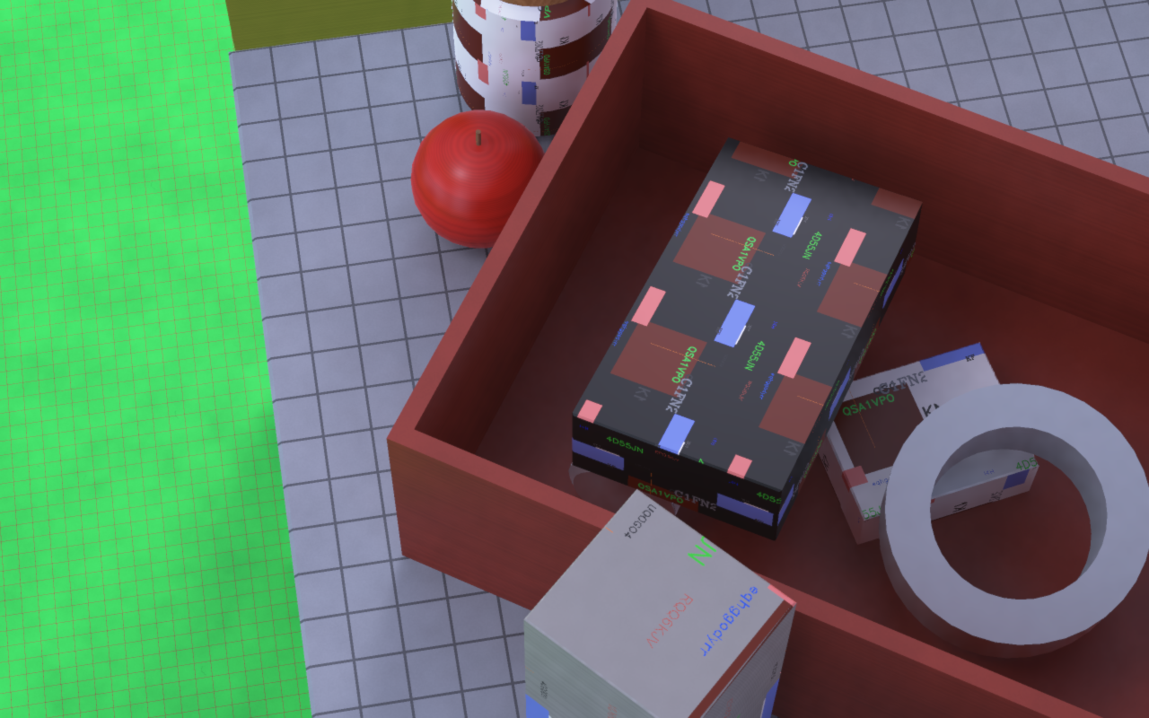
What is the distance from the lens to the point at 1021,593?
43.47 inches

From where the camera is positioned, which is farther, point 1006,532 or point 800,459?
point 1006,532

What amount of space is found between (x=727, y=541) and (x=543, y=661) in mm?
219

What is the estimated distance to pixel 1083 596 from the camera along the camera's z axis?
103.0 cm

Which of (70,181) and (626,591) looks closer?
(626,591)

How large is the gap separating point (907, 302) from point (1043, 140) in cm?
12.7

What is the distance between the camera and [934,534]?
1.12 metres

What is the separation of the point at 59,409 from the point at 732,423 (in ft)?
3.86

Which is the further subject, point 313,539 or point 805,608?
point 313,539

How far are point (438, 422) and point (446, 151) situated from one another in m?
0.16

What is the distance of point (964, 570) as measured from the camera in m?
1.11

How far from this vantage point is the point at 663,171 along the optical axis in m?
1.21

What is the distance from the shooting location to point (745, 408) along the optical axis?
40.36 inches

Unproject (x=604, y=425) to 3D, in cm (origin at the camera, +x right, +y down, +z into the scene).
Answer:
(1.3, 2.8, 102.0)

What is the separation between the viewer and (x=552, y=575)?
3.461 ft

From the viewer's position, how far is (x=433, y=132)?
1.17 meters

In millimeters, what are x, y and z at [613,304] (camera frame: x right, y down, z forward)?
(19, -27, 1176)
